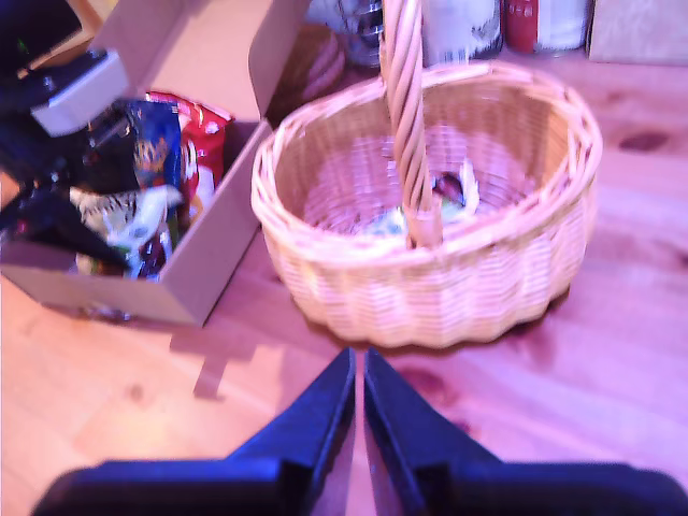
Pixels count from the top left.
[INFO] shallower of the point at [567, 456] and the point at [53, 34]: the point at [567, 456]
[INFO] greater camera distance (the point at [194, 373], the point at [542, 446]): the point at [194, 373]
[INFO] the point at [628, 461] depth (from camera): 26.9 cm
[INFO] range the point at [53, 34] to the point at [194, 373]: 25.7 cm
[INFO] the point at [436, 234] distance to camera: 23.7 cm
